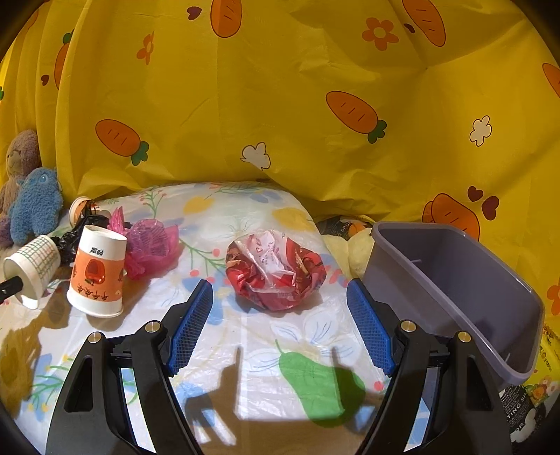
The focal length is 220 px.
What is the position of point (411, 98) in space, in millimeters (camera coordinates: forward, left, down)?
(383, -326, -320)

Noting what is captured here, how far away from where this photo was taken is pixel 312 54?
1.180ft

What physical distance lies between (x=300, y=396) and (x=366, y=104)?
21.13 inches

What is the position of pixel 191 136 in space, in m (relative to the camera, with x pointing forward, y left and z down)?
(0.364, 0.166, -0.179)

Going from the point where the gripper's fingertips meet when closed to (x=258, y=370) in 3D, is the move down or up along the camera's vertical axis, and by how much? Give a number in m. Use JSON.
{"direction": "down", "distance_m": 0.084}

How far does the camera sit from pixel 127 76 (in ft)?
1.014

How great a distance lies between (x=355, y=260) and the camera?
38.1cm

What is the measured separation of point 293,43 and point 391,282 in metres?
0.494

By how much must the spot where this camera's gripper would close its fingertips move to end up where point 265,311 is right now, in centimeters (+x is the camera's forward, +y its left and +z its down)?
(8.5, 1.4, 4.9)

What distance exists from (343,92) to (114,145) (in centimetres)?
55.8

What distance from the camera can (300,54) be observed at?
36.1cm

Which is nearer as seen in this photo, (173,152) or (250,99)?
(250,99)

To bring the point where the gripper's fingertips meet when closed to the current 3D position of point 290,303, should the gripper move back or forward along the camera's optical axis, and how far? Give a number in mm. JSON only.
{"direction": "forward", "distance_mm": 76}

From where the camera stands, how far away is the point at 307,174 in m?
0.474

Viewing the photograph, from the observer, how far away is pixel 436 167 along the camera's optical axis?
0.384 metres

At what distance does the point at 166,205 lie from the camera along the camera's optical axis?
1.286 feet

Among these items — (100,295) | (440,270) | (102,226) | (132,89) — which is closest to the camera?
(100,295)

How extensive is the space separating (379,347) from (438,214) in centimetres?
45.3

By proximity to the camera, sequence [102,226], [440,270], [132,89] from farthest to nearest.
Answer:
[132,89] > [440,270] > [102,226]

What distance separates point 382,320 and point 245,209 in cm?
31.9

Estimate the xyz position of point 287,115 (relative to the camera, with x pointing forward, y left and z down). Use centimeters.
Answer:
(41.1, -1.9, -23.9)

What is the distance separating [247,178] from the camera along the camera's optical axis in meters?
0.451

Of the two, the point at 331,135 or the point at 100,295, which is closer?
the point at 100,295

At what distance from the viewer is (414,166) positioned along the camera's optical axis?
1.471ft

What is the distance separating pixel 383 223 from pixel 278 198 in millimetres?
233

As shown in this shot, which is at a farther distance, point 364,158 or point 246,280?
point 364,158

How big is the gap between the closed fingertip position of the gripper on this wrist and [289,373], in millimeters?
91
